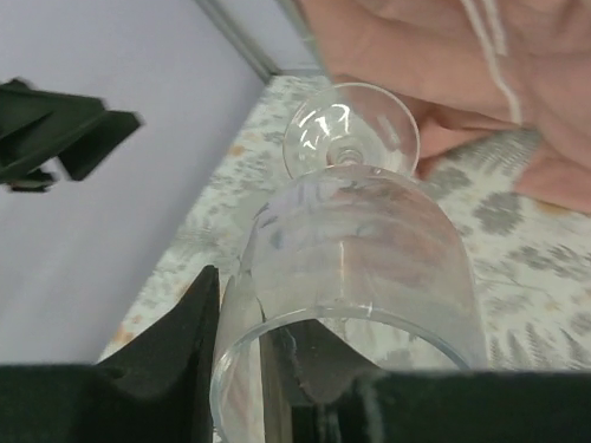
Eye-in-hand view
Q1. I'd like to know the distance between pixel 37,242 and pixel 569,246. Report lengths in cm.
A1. 76.6

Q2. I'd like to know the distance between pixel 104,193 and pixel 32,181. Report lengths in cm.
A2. 55.4

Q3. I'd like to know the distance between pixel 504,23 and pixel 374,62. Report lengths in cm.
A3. 17.5

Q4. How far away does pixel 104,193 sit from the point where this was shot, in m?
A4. 0.891

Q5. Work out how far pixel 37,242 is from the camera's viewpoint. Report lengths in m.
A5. 0.820

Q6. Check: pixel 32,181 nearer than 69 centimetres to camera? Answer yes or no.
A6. yes

